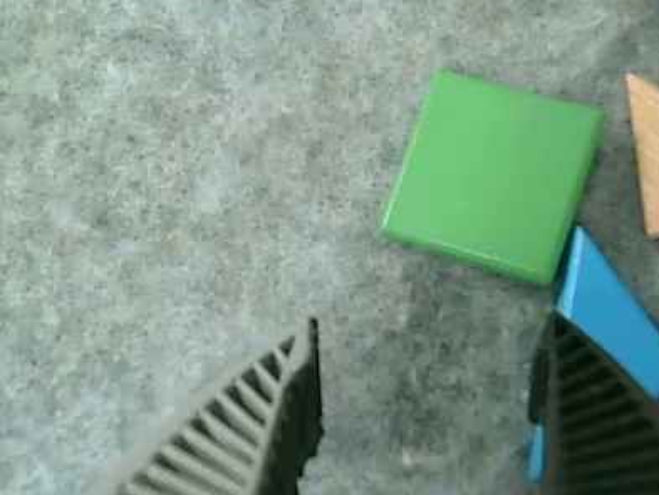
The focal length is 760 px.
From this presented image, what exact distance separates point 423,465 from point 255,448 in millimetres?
47

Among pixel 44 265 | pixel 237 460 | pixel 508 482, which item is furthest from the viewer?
pixel 44 265

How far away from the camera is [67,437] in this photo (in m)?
0.145

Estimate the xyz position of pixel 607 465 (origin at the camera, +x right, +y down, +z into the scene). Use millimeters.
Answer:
(33, 25, 87)

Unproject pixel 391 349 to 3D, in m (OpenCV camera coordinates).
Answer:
(0.011, 0.019, 0.139)

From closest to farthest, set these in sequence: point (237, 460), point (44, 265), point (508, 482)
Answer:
point (237, 460), point (508, 482), point (44, 265)

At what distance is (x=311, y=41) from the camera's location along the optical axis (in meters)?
0.154

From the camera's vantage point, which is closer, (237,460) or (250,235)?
(237,460)

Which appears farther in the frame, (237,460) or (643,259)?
(643,259)

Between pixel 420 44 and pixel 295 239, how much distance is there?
0.046m

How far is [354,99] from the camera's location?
0.492 feet

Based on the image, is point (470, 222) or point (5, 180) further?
point (5, 180)

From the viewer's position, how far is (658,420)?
0.304ft

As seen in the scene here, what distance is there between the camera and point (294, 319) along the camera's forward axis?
14.3 cm

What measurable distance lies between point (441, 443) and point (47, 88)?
106 millimetres

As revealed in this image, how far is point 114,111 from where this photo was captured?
0.157m

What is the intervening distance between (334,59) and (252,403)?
0.076 metres

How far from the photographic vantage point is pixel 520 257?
131 mm

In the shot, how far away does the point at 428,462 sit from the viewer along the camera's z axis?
0.442 ft

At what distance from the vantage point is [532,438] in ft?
0.435

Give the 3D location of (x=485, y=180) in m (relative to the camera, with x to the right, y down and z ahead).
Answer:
(0.028, -0.012, 0.134)

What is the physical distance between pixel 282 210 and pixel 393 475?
5.3 cm
